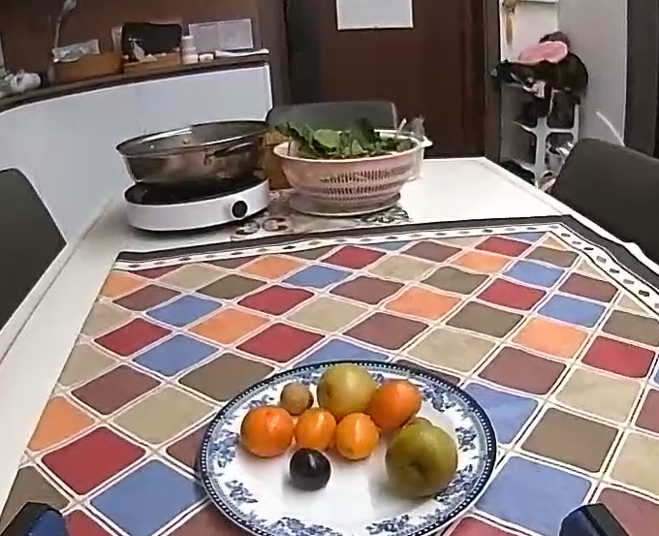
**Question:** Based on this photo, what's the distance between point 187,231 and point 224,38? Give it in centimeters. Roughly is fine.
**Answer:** 149

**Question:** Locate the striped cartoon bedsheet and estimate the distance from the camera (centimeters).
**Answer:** Not visible.

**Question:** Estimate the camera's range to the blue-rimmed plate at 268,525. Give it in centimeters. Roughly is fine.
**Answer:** 35

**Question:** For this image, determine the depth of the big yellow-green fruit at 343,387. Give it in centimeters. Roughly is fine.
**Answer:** 44

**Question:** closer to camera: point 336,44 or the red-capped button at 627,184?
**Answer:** No red-capped button in view.

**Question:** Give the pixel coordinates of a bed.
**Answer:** Not visible.

